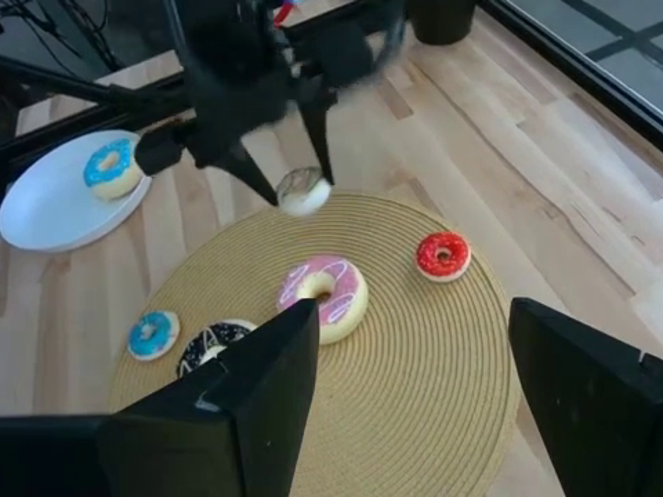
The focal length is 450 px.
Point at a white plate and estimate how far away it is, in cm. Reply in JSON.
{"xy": [54, 218], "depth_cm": 54.4}
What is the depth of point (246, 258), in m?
0.466
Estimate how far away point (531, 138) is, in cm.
49.4
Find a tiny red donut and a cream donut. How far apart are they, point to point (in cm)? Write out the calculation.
Tiny red donut: pixel (444, 256), depth ≈ 41.1 cm
Cream donut: pixel (326, 275), depth ≈ 40.5 cm
Gap across the image ≈ 10.8 cm
Depth gap = 41.1 - 40.5 = 0.6 cm
Straight-line distance = sqrt(gap across the image^2 + depth gap^2) = sqrt(10.8^2 + 0.6^2) = 10.8 cm
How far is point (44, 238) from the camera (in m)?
0.524
